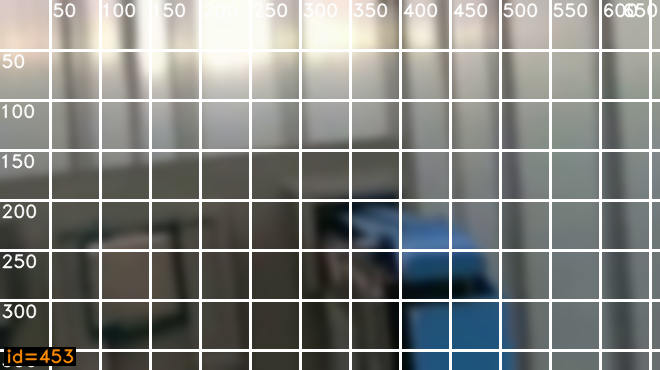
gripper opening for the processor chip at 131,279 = 32 mm.
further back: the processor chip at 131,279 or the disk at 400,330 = The processor chip.
